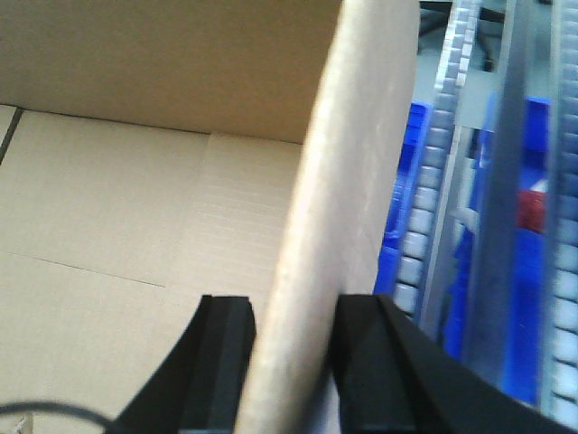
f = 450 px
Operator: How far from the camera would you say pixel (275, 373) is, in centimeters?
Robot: Around 7.7 cm
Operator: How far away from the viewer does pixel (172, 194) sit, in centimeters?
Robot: Around 34.7 cm
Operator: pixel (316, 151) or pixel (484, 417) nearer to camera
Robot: Pixel (484, 417)
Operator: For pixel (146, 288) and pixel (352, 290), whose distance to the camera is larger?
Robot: Pixel (146, 288)
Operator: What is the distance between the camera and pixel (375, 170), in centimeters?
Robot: Around 15.0 cm
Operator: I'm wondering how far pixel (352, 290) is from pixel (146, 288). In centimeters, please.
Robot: Around 23.2 cm
